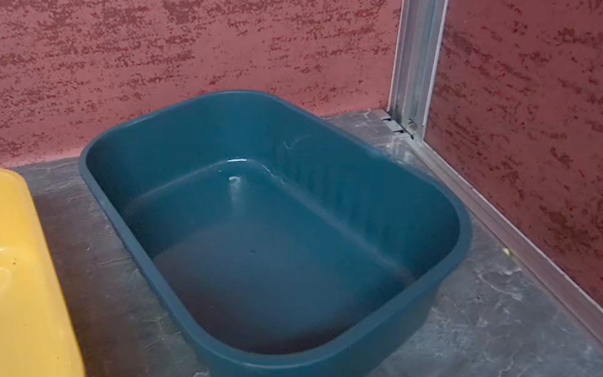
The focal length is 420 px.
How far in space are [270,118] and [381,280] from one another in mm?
155

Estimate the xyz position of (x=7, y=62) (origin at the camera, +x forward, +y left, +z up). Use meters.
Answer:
(0.374, 0.280, 0.113)

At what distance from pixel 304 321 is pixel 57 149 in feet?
1.13

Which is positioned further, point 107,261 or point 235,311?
point 107,261

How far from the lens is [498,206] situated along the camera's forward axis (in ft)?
1.41

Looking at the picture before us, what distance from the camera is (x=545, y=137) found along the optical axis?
36.6 cm

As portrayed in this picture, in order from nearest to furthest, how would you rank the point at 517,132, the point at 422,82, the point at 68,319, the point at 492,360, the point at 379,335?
the point at 68,319, the point at 379,335, the point at 492,360, the point at 517,132, the point at 422,82

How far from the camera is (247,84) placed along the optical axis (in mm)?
466

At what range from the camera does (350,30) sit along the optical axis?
474mm

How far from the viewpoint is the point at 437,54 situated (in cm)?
48.3

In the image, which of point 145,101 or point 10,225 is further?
point 145,101

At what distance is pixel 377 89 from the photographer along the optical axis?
20.62 inches

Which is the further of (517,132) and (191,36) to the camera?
(191,36)

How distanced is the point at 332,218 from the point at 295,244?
0.04 meters

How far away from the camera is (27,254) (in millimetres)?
282

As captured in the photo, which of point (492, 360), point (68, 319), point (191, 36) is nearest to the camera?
point (68, 319)

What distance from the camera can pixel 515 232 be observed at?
406 millimetres

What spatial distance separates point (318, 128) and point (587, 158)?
194mm

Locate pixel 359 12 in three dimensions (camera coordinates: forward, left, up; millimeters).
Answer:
(467, -57, 174)

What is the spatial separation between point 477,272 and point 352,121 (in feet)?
0.70

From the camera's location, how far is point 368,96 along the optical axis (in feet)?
1.72

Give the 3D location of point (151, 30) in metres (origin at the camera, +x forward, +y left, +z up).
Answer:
(0.404, 0.148, 0.144)

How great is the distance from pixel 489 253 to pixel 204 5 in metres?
0.32
